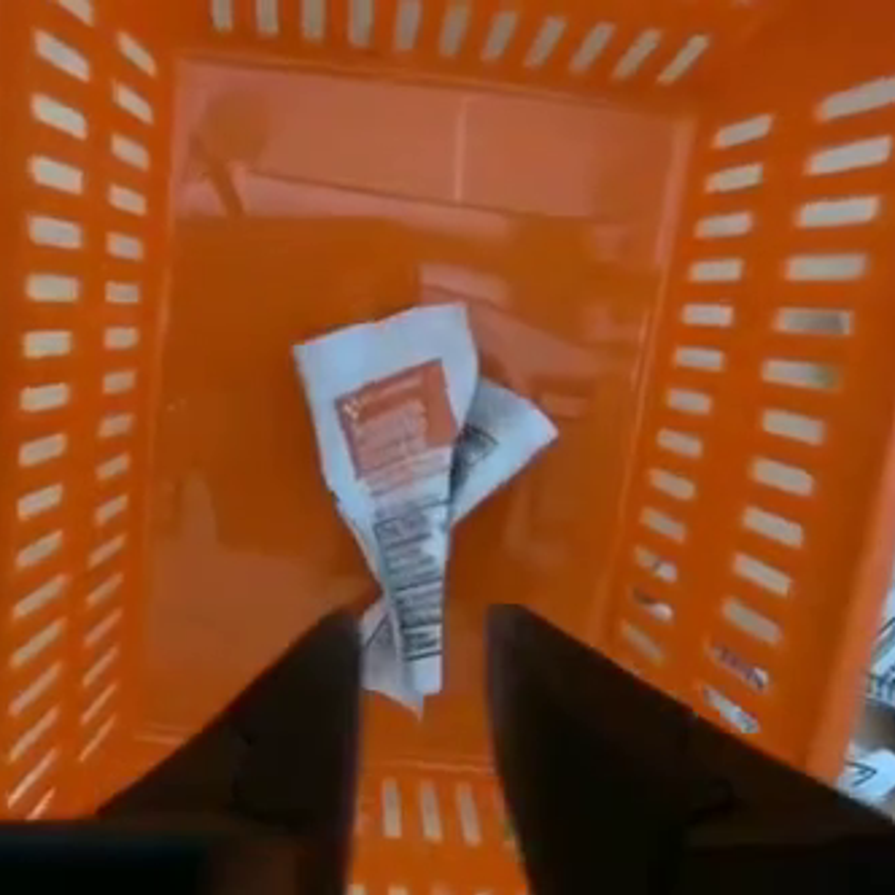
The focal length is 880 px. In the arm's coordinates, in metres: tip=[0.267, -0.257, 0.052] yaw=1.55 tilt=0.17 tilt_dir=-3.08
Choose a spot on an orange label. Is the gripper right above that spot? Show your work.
Orange label: at (397, 486)
Spot straight below the gripper: (402, 569)
Offset right in the image ≈ -0.001 m
Offset up in the image ≈ 0.013 m
Image right, in the arm's axes = (cos(yaw), sin(yaw)) = (cos(1.55), sin(1.55)) = (0.021, 1.000)
Image up, in the arm's axes = (-sin(yaw), cos(yaw)) = (-1.000, 0.021)
Move = offset right · image right + offset up · image up = -0.001 · (0.021, 1.000) + 0.013 · (-1.000, 0.021) = (-0.013, -0.001) m
New position = tip + move = (0.267, -0.257) + (-0.013, -0.001) = (0.254, -0.258) m
Distance to move = √((-0.013)² + (-0.001)²) = 0.013 m
Lined up (within 0.02 m)? 0.013 < 0.02, so yes
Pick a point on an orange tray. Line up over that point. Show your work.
Orange tray: at (52, 405)
Spot straight below the gripper: (402, 569)
Offset right in the image ≈ -0.049 m
Offset up in the image ≈ 0.027 m
Image right, in the arm's axes = (cos(yaw), sin(yaw)) = (cos(1.55), sin(1.55)) = (0.021, 1.000)
Image up, in the arm's axes = (-sin(yaw), cos(yaw)) = (-1.000, 0.021)
Move = offset right · image right + offset up · image up = -0.049 · (0.021, 1.000) + 0.027 · (-1.000, 0.021) = (-0.028, -0.048) m
New position = tip + move = (0.267, -0.257) + (-0.028, -0.048) = (0.239, -0.305) m
Distance to move = √((-0.028)² + (-0.048)²) = 0.056 m
Lined up already (within 0.02 m)? 0.056 ≥ 0.02, so no
